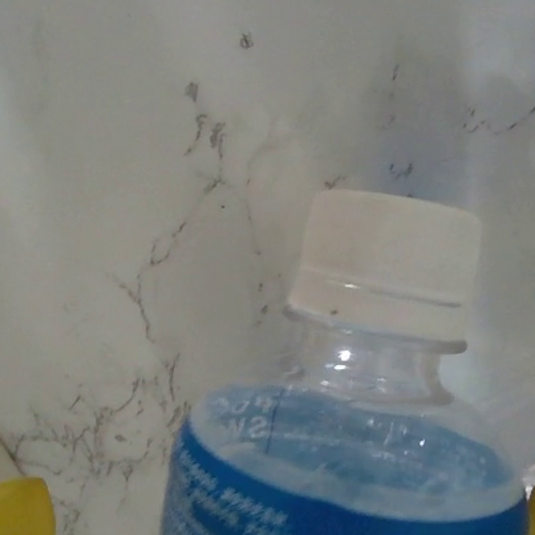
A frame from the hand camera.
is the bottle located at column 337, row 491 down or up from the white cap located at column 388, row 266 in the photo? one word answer down
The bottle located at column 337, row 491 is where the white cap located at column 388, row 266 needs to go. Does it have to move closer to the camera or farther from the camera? closer
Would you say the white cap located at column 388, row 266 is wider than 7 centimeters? no
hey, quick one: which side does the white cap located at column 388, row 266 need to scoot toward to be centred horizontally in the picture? left
